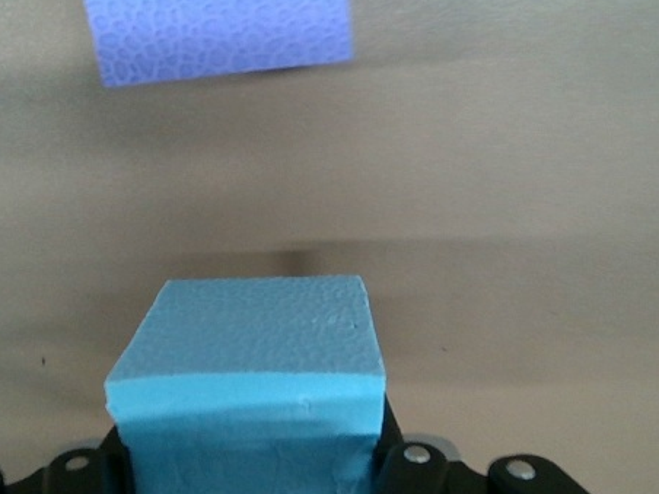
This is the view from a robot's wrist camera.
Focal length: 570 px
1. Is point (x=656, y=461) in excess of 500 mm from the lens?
Nope.
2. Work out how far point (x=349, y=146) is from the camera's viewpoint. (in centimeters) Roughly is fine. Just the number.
19
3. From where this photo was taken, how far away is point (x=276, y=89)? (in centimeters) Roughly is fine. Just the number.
18
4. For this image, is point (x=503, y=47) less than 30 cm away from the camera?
Yep.
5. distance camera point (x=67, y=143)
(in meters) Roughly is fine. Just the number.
0.19
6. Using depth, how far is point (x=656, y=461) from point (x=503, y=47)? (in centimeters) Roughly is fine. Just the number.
17
